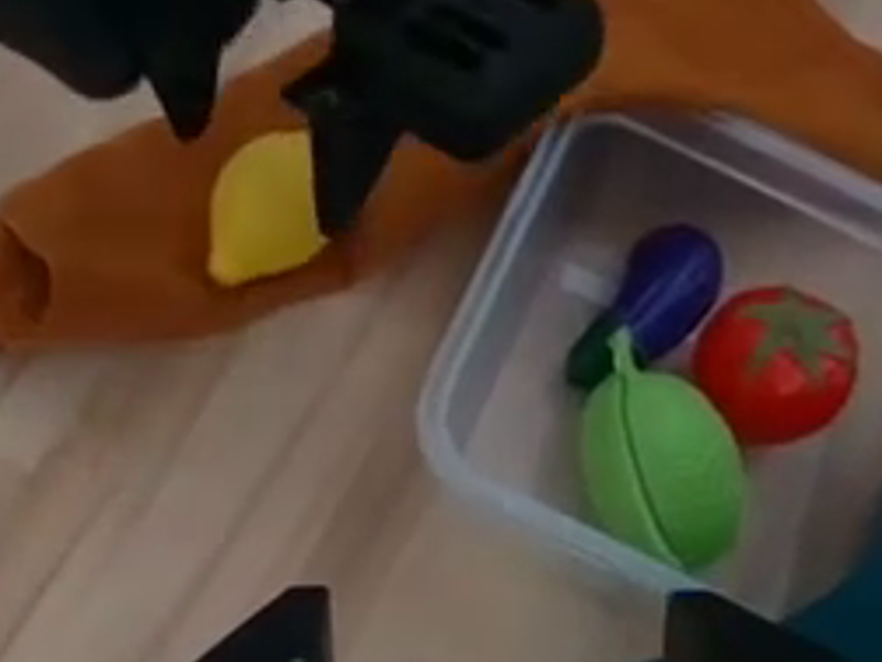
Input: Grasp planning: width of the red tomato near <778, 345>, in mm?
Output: 53 mm.
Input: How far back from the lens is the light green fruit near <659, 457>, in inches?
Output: 14.2 in.
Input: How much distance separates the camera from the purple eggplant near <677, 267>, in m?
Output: 0.405 m.
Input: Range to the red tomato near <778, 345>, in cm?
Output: 38.2 cm.
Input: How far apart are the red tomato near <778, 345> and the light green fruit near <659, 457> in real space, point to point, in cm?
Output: 6.2 cm.
